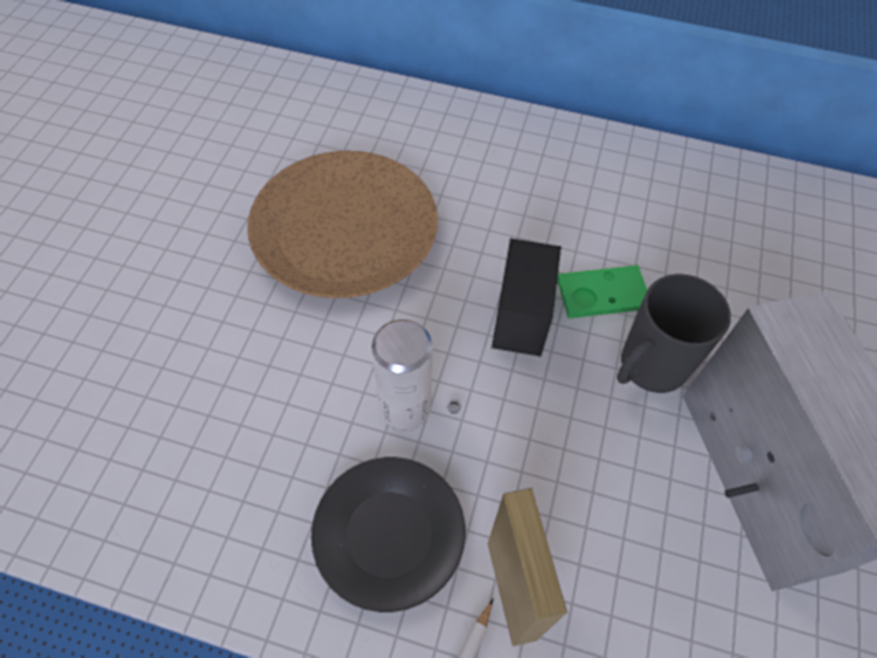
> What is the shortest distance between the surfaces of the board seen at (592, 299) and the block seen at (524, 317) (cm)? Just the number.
1.0
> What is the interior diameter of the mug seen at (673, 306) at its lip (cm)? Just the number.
7.5
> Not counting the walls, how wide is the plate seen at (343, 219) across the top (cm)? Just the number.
21.3
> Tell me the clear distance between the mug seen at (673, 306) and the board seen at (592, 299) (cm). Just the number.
2.9
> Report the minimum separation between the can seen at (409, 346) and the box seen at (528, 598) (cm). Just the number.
13.2
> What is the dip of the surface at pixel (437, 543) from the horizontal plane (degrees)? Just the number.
27
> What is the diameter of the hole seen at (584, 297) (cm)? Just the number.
2.8
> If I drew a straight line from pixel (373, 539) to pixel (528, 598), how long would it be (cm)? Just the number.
19.6
